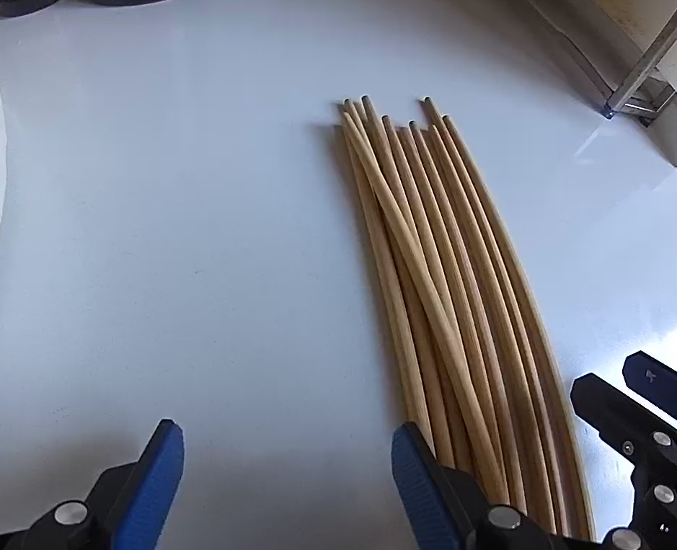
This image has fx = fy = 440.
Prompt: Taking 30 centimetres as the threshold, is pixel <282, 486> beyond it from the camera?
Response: Nope.

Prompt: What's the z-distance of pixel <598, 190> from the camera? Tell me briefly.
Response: Estimated at 24.9 centimetres.

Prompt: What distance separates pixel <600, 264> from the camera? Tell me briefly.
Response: Close to 21.9 centimetres.

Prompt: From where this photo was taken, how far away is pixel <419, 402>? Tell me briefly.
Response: 15.4 centimetres.

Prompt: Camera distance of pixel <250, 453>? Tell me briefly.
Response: Estimated at 13.7 centimetres.

